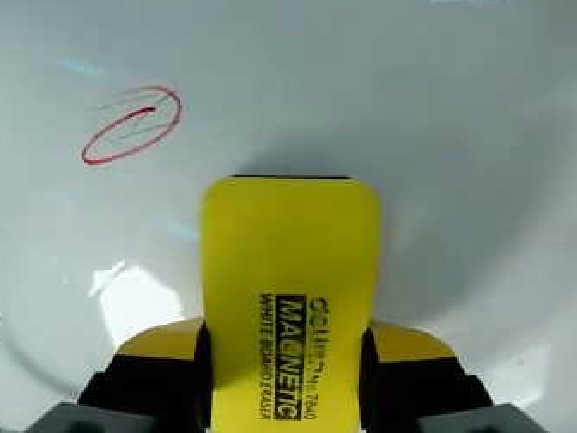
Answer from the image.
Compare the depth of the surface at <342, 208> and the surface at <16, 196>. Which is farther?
The surface at <16, 196>.

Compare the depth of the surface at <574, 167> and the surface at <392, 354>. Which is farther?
The surface at <574, 167>.

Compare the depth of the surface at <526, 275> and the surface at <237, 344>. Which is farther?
The surface at <526, 275>.

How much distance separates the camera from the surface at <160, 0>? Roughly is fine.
11 cm.

